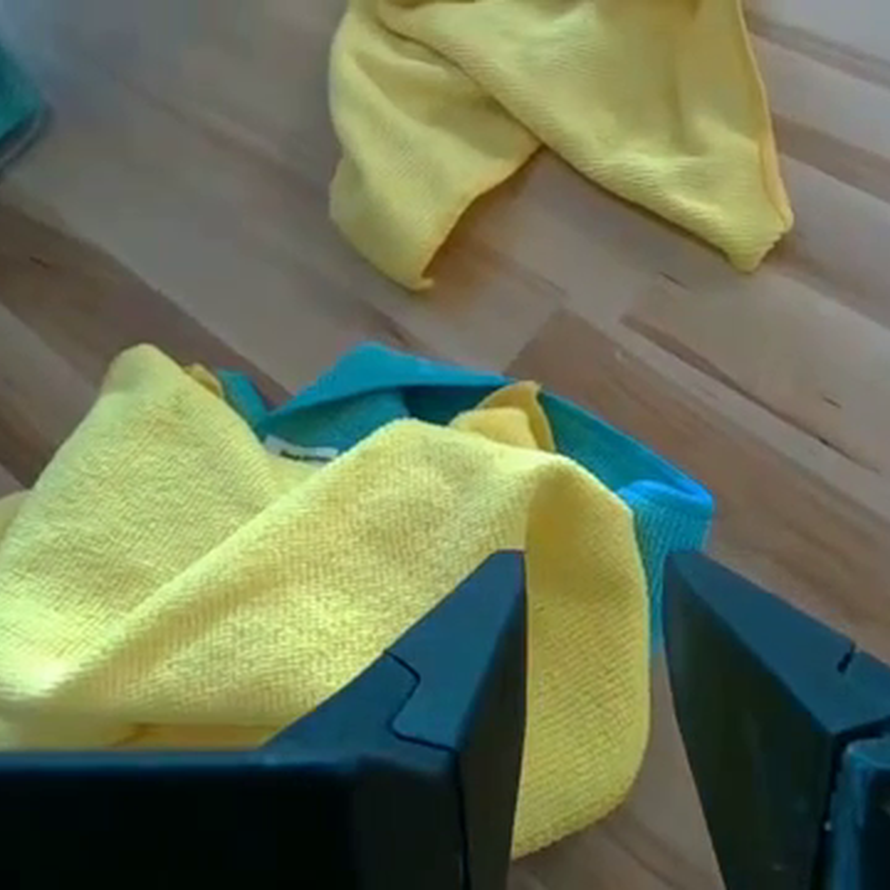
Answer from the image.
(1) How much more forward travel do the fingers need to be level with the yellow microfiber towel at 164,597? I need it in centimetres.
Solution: 7.2 cm
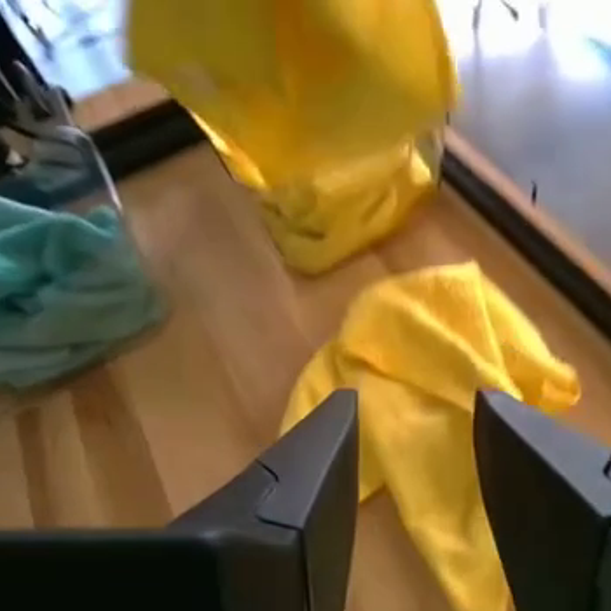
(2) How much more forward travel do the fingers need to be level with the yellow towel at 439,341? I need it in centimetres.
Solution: 26.2 cm
